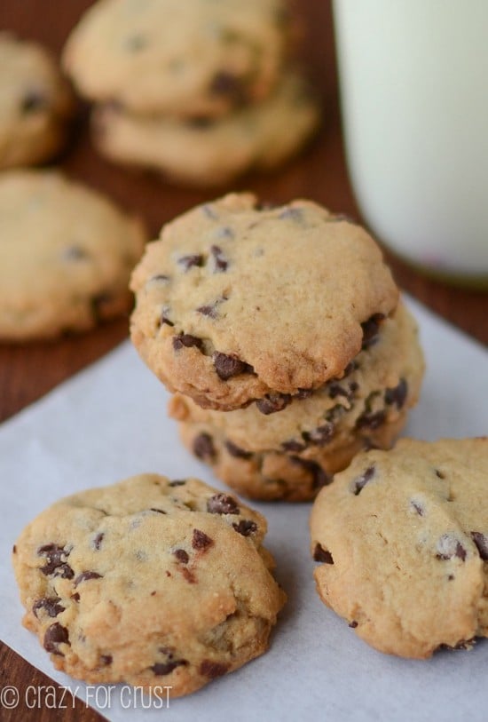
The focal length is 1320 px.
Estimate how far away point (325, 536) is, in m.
0.303
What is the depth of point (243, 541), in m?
0.300
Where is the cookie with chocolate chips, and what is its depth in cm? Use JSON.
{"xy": [148, 583], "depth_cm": 28.8}
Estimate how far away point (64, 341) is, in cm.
39.3
